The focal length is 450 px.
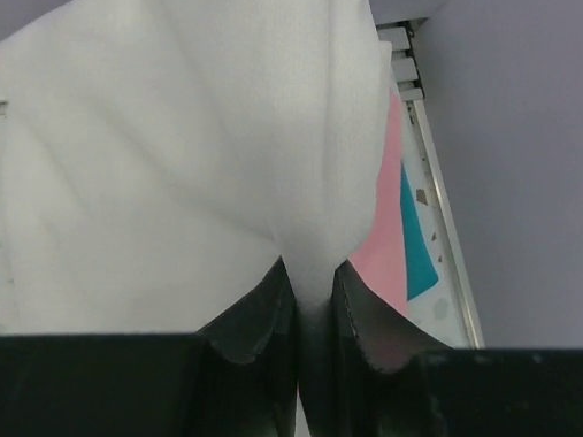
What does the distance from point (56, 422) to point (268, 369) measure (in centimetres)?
3.3

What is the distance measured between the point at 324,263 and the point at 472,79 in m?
0.330

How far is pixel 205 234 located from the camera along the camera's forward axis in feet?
0.626

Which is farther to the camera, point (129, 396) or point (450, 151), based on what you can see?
point (450, 151)

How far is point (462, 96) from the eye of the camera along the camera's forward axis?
1.305 ft

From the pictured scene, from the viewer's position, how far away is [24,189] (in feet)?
0.764

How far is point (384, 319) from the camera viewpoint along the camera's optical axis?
0.287 feet

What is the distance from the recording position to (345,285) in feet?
0.350

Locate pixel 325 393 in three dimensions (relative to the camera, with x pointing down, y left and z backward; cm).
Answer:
(4.3, -0.8, -11.1)

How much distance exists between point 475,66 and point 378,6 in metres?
0.098

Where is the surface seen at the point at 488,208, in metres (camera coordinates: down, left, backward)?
(-0.009, -0.178, -0.400)

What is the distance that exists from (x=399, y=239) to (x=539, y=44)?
0.574 ft

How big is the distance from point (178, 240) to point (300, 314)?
3.97 inches

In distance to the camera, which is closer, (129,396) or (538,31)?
(129,396)

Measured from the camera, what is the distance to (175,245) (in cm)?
19.9

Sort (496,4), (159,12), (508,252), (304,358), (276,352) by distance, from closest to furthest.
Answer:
(276,352)
(304,358)
(159,12)
(496,4)
(508,252)

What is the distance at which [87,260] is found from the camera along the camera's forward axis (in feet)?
0.731

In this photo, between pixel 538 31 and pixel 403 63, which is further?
pixel 403 63

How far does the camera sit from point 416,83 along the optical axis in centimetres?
42.6

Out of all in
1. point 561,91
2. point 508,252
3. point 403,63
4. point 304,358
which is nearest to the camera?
point 304,358

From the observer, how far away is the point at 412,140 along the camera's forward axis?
41.0cm

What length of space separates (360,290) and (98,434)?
0.079 meters

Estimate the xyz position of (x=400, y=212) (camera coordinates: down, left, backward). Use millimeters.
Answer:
(-5, -81, -331)
